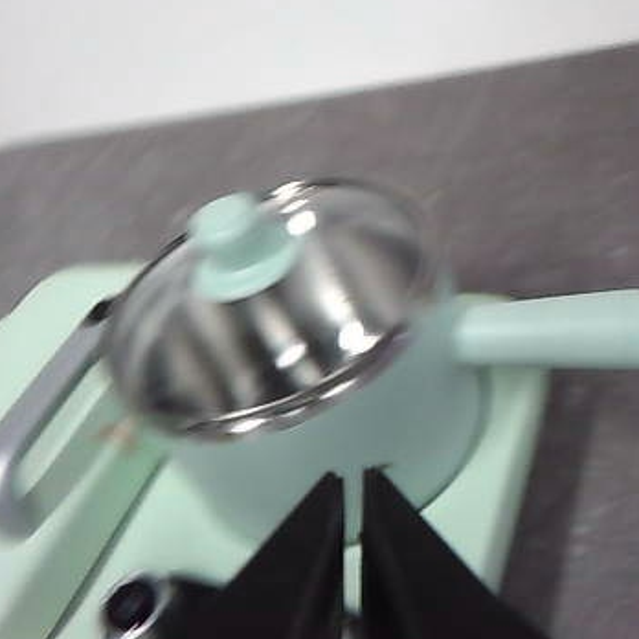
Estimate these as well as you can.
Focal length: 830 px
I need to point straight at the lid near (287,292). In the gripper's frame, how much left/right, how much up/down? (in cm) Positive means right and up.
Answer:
[-2.6, -5.1]
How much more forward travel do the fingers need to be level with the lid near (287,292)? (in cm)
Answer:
22.1
